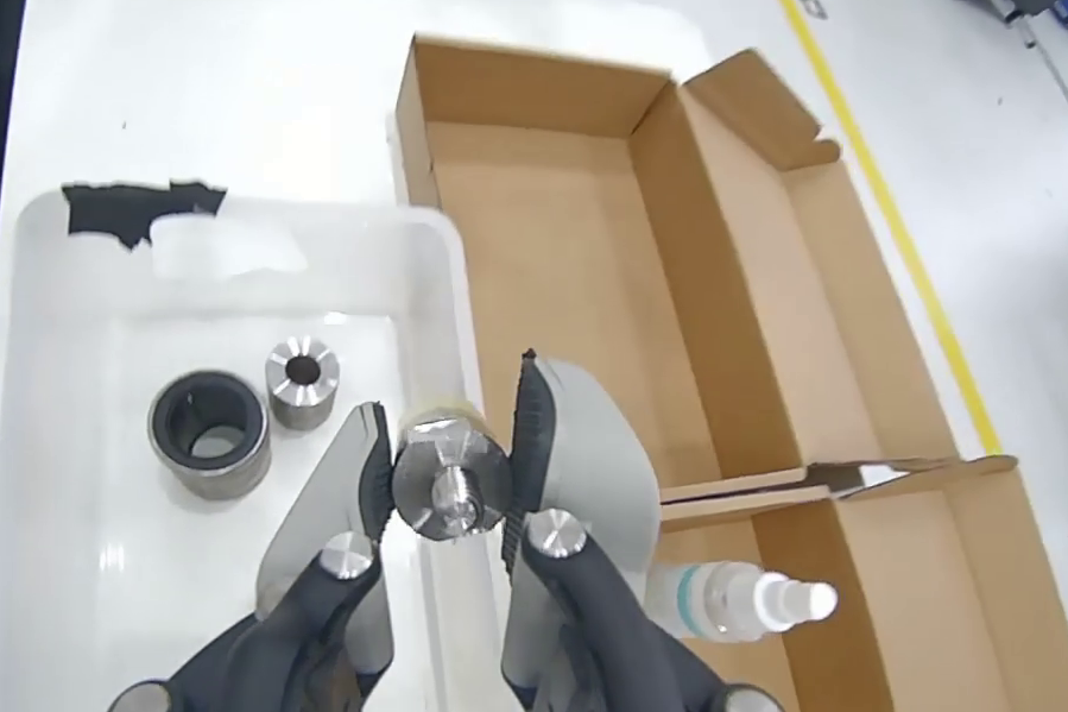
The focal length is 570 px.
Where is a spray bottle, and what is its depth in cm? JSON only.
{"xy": [741, 599], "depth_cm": 26.1}
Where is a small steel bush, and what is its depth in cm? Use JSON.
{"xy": [301, 382], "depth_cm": 31.2}
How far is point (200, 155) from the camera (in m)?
0.38
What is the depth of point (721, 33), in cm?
167.6
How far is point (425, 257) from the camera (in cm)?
31.2
